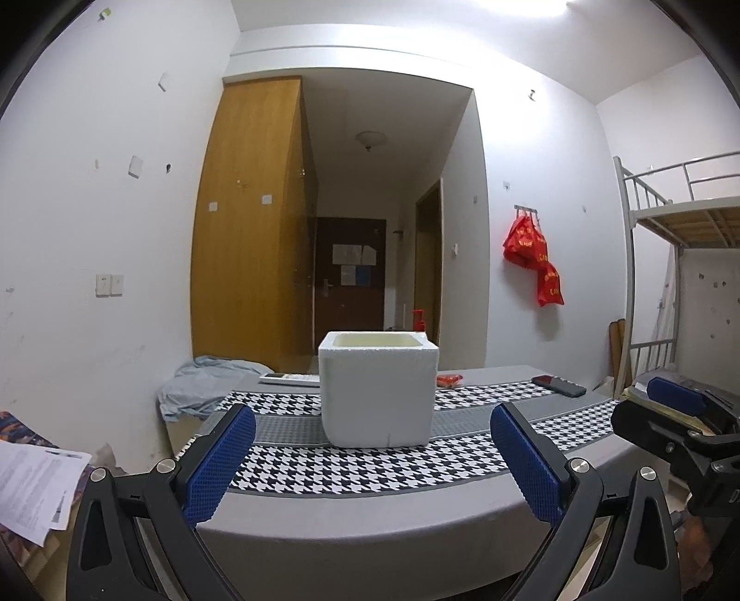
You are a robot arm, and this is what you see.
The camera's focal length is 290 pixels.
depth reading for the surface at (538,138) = 1.49 m
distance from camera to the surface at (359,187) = 3.81 m
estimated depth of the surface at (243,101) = 1.35 m
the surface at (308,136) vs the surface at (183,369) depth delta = 0.94 m
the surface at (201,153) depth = 1.29 m
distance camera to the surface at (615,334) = 1.72 m
